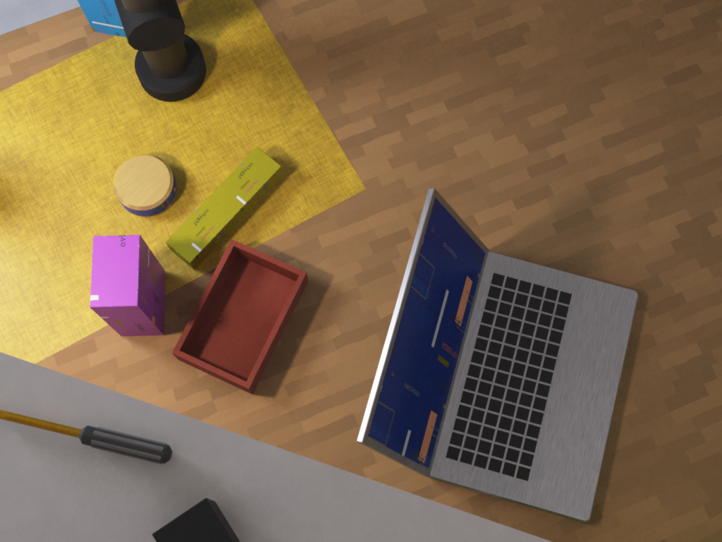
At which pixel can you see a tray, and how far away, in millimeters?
(241, 316), 1377 millimeters

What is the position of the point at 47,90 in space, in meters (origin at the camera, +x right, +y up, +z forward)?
(-0.464, 0.267, 1.477)

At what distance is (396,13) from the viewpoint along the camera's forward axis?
4.957ft

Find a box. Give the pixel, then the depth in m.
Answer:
(225, 208), 1.385 m

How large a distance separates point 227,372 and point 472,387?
0.332 meters

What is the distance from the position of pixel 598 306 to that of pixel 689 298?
0.132m

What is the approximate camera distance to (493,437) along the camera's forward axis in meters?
1.321

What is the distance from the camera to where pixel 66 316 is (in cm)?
138.1

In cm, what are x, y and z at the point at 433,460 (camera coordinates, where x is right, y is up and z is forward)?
(9.6, -24.9, 131.3)

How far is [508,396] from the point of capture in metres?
1.335

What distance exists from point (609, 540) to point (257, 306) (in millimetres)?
562

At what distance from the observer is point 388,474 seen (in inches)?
51.97

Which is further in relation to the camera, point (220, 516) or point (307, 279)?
point (307, 279)

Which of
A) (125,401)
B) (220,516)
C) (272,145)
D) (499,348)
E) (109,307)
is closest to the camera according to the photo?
(220,516)

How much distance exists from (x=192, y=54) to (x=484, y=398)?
2.121ft

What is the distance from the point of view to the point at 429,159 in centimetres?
144.5

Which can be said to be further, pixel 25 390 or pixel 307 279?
pixel 307 279

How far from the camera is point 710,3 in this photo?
4.968 feet

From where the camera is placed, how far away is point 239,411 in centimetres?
134.4
